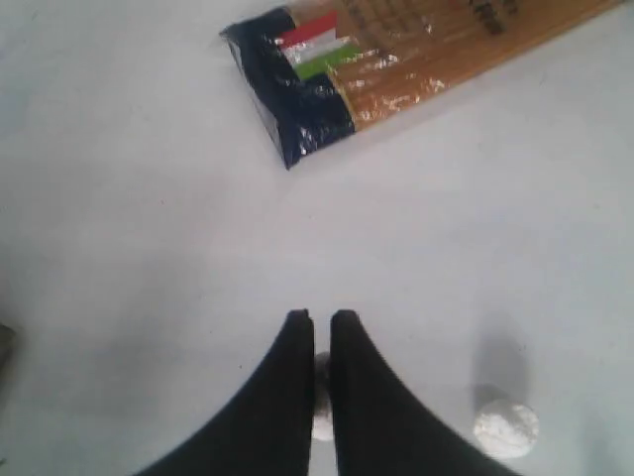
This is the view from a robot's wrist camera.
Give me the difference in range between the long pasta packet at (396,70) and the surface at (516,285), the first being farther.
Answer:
39 mm
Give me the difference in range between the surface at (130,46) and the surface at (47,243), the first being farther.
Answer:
69 mm
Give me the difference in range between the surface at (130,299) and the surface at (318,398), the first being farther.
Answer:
109 mm
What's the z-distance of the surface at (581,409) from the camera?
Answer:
182 mm
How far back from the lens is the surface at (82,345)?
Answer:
206 mm
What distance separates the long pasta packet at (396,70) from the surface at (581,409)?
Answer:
168 mm
